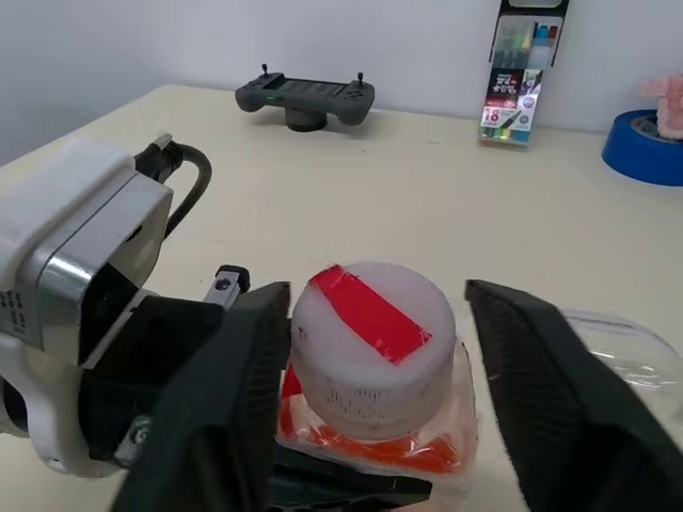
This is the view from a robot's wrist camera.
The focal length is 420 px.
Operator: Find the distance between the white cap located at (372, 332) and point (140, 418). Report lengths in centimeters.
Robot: 7.7 centimeters
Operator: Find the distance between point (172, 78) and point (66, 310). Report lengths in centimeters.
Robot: 83.3 centimeters
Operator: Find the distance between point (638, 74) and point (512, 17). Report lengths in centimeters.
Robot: 17.1 centimeters
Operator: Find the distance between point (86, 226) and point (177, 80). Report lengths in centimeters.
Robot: 81.8 centimeters
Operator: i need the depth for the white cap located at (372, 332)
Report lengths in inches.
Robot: 3.8 inches
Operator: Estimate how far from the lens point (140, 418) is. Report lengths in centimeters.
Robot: 12.3 centimeters
